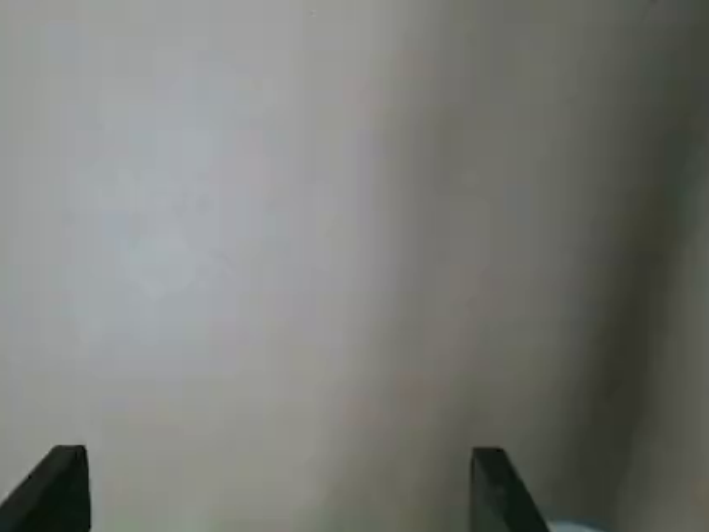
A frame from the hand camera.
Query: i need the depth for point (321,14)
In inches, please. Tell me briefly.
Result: Its depth is about 22.0 inches.
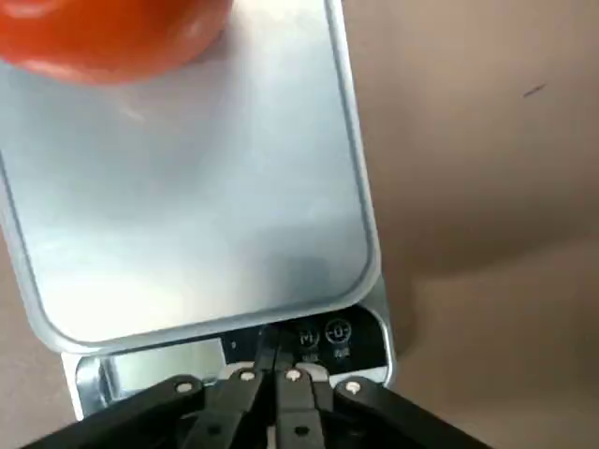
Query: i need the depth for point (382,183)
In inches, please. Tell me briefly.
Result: Its depth is about 7.1 inches.
